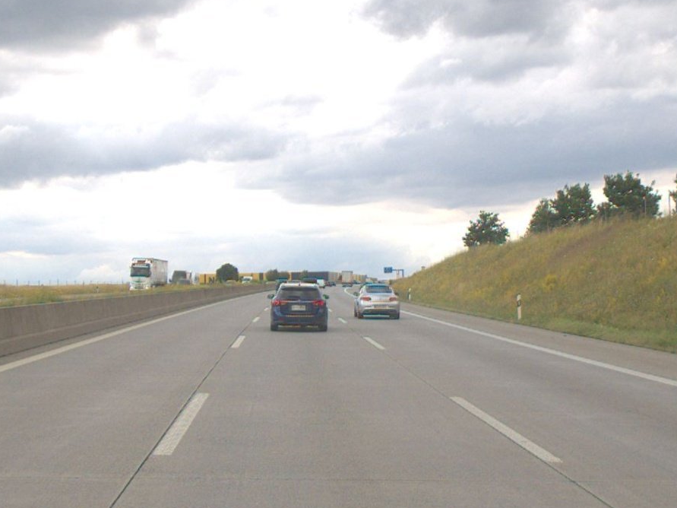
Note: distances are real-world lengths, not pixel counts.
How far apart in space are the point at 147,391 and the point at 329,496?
8.40 metres

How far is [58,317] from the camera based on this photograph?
1207 inches

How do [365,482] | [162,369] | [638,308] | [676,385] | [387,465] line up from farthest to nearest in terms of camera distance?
[638,308]
[162,369]
[676,385]
[387,465]
[365,482]

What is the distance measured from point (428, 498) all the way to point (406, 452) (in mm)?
2291

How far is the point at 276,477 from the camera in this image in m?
9.43

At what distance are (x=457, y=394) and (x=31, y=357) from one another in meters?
10.3

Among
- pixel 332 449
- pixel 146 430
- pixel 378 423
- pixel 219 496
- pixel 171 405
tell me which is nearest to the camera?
pixel 219 496

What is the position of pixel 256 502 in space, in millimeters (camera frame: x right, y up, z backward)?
(-567, -1634, -8441)

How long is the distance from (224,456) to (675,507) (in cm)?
401

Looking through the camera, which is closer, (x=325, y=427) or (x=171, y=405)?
(x=325, y=427)

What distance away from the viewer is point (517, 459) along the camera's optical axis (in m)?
10.6

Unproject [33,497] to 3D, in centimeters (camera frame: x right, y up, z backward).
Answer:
(-213, -162, -849)

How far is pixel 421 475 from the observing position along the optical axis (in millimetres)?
9629

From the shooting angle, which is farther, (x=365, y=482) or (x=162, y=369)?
(x=162, y=369)

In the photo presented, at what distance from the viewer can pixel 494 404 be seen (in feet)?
50.5

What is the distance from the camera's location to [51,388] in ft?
55.5

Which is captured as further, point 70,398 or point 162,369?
point 162,369

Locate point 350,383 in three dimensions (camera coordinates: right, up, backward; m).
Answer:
(0.18, -1.85, -18.36)

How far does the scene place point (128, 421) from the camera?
13122mm

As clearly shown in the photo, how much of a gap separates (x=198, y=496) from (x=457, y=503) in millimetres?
1804

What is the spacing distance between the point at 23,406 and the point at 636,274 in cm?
4237

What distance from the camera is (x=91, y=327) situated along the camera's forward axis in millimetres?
35188

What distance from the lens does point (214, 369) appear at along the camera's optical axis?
21.1m
